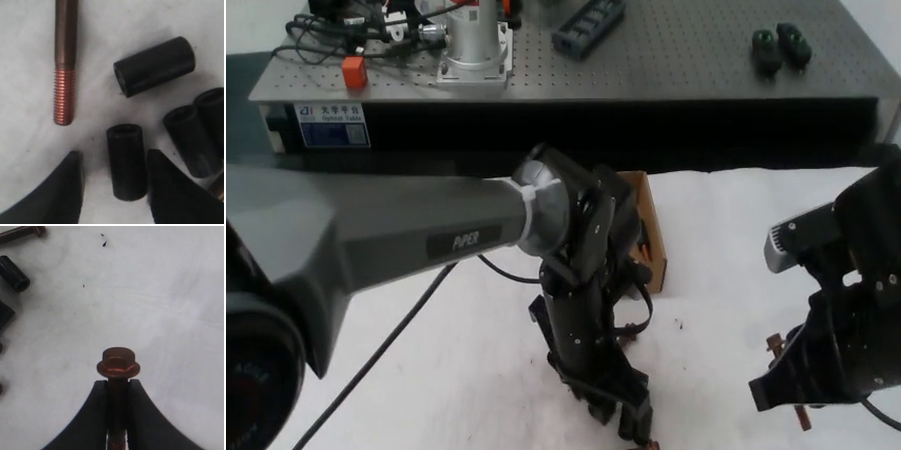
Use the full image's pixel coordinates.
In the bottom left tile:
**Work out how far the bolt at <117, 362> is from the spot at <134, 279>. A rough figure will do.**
6 in

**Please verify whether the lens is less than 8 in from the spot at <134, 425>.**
yes

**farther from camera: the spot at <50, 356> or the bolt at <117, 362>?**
the spot at <50, 356>

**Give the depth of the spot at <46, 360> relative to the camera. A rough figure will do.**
9 in

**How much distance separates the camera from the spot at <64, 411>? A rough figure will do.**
9 in

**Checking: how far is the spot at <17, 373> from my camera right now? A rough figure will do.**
9 in

